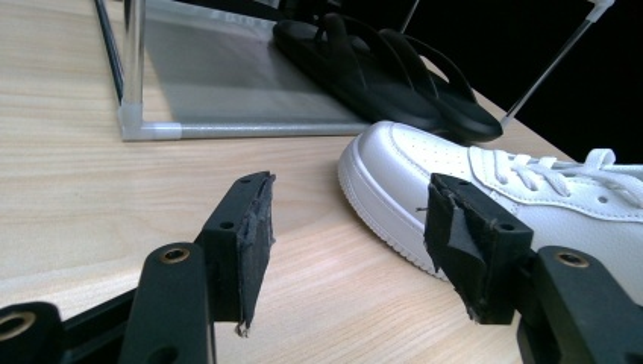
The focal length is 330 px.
Input: From where this photo was taken, how far away is the surface at 346,219? No need to be exact.
Output: approx. 23cm
Input: For this image, determine the depth of the surface at 338,112. No need to be exact.
Output: approx. 34cm
Input: Camera distance of the surface at 243,203? No need to be exact.
Output: approx. 8cm
Input: Tell me how far it is between the surface at 304,345 and the surface at 243,203. No need to be exact.
Output: approx. 10cm
Input: Who is nearer to the camera, the surface at 112,222 or the surface at 208,184?
Output: the surface at 112,222
Input: please estimate depth for the surface at 304,345
No need to be exact.
Output: approx. 15cm
Input: How far is the surface at 112,222 away from the surface at 402,290? No need to be exact.
Output: approx. 16cm
Input: At what distance from the camera does the surface at 402,290 appear? No need to be exact.
Output: approx. 20cm
